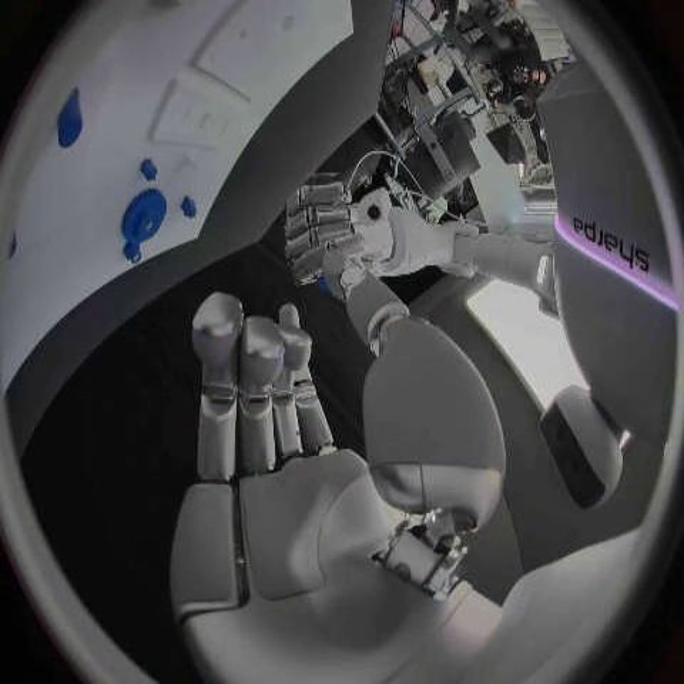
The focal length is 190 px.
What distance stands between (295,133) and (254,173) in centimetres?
10.6

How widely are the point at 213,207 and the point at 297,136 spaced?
0.21 metres

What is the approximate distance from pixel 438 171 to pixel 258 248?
53.33 inches

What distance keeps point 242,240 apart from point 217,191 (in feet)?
1.05

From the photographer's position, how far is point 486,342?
1.83m

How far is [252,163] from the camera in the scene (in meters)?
0.28

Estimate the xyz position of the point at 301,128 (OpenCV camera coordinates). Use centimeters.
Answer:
(-6.8, -34.3, 29.5)

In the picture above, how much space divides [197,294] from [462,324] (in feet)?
9.09

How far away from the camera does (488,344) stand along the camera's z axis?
1.81 metres

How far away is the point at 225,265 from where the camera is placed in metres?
0.95

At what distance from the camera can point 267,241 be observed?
1.41 meters

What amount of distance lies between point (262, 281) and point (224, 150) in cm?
107.4

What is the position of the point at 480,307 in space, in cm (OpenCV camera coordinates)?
(189.2, -36.1, 207.1)

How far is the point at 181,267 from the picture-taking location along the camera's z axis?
1.062ft

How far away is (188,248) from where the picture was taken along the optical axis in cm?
30.3

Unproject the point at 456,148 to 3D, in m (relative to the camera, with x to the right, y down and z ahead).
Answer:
(0.891, -1.134, 0.975)

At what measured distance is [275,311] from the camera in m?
1.22

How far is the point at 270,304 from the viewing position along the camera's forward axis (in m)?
1.19
